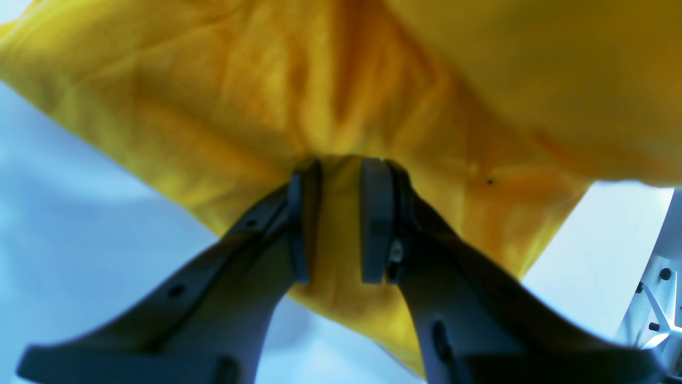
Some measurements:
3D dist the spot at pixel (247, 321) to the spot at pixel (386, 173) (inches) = 2.2
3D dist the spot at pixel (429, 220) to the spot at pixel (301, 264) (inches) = 1.7
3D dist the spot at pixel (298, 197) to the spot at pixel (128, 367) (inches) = 2.3
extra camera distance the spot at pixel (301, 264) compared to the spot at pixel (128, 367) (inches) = 2.2
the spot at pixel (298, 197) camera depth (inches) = 3.6
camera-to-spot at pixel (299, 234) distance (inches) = 3.5
